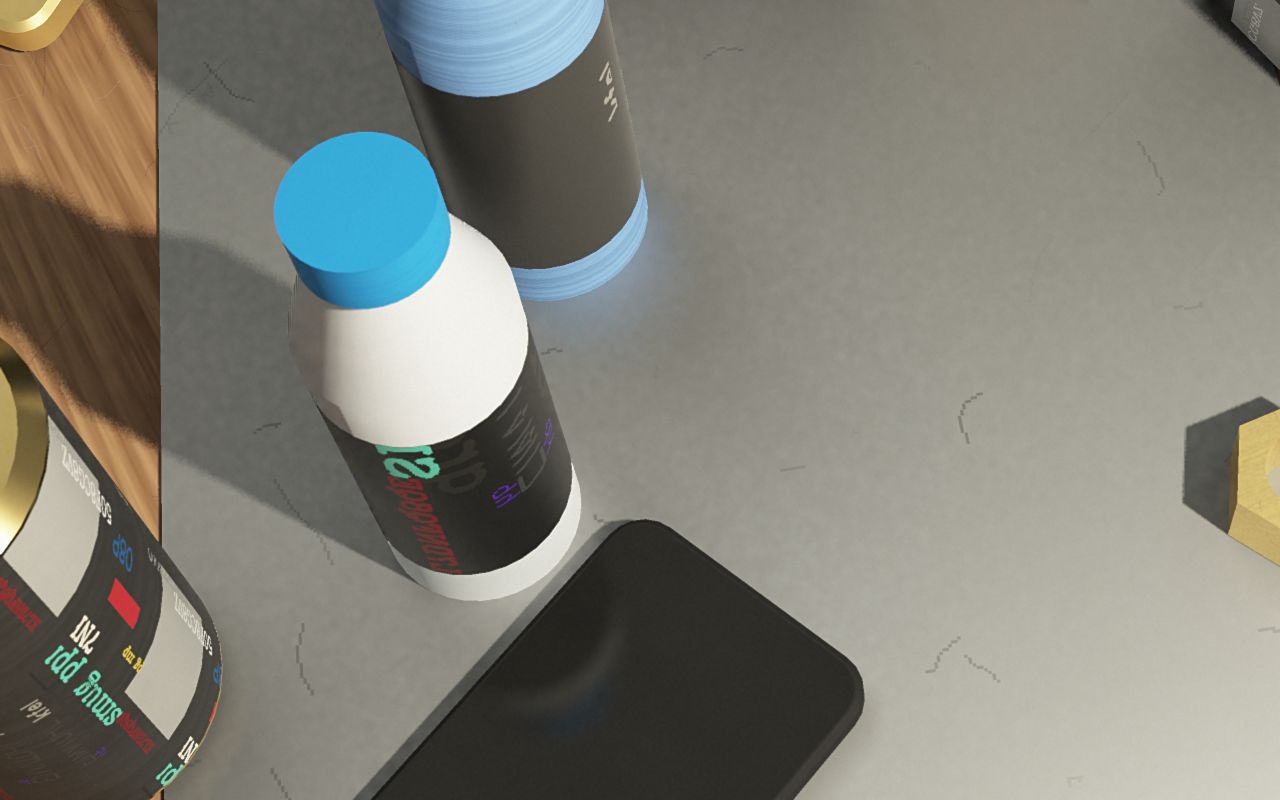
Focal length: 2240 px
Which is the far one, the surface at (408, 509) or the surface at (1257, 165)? The surface at (1257, 165)
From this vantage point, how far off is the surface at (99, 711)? Around 449 millimeters
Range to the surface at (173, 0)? Around 599 millimeters
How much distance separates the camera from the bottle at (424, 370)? Around 420 millimeters
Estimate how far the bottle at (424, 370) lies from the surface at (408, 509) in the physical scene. Around 54 millimeters
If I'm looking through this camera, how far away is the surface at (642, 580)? Around 496 millimeters
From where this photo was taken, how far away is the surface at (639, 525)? Around 502 millimeters
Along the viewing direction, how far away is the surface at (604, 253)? Around 532 millimeters
